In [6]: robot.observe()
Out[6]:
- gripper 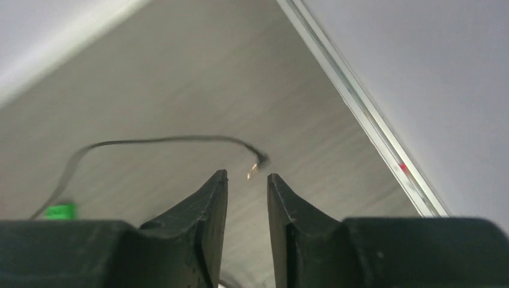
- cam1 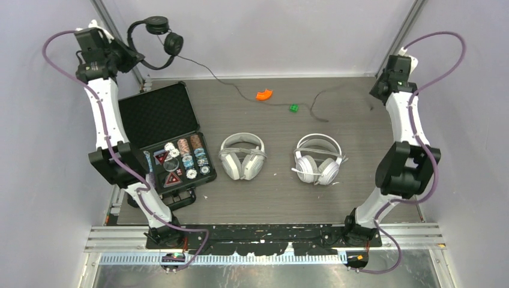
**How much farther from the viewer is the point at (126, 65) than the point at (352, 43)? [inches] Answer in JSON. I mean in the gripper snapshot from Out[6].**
{"result_in": 2.5}

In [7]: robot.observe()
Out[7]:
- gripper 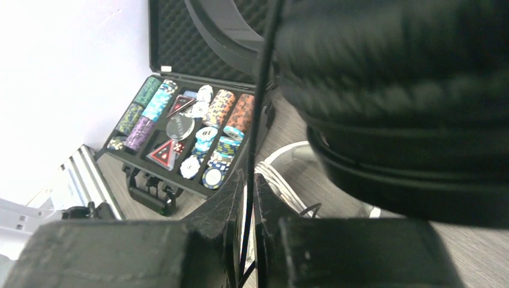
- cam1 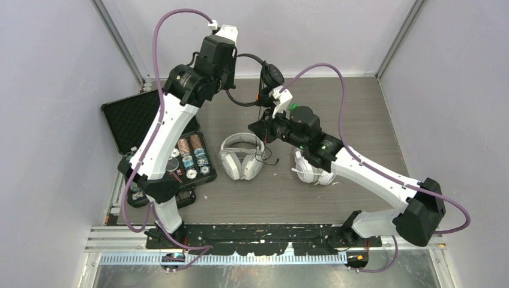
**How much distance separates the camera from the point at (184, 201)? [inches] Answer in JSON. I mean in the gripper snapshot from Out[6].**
{"result_in": 3.9}

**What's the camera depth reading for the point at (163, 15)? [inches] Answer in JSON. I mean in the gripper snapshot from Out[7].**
{"result_in": 22.7}

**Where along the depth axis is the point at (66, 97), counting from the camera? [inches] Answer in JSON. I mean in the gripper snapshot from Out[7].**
{"result_in": 23.1}

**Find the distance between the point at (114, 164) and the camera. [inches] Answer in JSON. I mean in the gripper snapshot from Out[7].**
{"result_in": 23.7}

